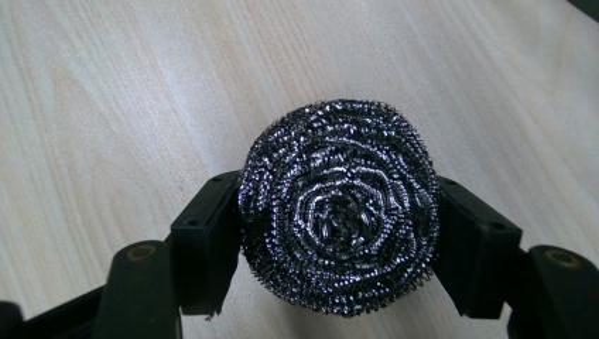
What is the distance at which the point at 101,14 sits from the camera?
0.385ft

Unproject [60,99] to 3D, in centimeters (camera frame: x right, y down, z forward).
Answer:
(-9.2, -2.7, 11.8)

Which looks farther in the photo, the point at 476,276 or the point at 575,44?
the point at 575,44

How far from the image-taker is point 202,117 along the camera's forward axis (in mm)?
116

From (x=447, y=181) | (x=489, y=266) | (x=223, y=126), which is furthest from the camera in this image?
(x=223, y=126)

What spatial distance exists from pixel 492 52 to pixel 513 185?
0.049 metres

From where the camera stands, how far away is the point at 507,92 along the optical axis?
112 mm

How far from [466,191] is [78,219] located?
13.5 centimetres

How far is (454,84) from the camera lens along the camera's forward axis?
0.112m

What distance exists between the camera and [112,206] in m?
0.116

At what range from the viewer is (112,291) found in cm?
5.4

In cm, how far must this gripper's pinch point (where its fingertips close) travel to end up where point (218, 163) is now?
4.1

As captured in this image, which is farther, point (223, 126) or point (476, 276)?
point (223, 126)

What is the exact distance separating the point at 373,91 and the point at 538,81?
0.060 meters

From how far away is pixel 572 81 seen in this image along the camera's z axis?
0.363ft

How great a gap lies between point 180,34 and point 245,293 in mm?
101

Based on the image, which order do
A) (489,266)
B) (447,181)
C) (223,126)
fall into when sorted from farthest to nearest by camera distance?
(223,126) > (447,181) > (489,266)

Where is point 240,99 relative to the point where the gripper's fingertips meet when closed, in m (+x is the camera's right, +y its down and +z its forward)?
(-0.031, -0.035, 0.003)

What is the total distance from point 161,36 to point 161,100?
2.5cm

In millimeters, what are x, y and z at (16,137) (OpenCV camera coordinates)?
(-109, -13, 118)

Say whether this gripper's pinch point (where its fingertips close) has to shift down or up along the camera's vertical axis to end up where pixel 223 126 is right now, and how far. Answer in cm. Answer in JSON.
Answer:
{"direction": "up", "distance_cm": 2.5}

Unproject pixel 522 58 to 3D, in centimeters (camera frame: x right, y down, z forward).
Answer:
(8.2, -4.1, 11.2)

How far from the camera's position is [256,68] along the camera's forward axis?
0.115 metres

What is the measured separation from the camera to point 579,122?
11.1 cm

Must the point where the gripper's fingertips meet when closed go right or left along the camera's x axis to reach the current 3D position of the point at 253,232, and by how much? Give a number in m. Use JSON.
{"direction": "left", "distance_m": 0.020}

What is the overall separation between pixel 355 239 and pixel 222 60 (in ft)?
0.275
